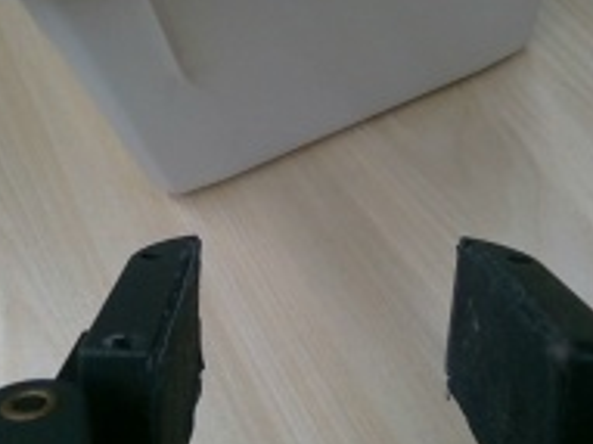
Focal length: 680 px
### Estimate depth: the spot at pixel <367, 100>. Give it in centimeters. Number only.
24.4

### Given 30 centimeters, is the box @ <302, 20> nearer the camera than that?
yes

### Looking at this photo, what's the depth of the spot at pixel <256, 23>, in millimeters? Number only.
191

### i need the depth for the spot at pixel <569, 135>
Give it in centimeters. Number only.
24.6

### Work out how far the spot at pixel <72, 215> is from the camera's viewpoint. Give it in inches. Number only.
10.3

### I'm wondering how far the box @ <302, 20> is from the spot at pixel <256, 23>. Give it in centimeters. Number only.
1.5

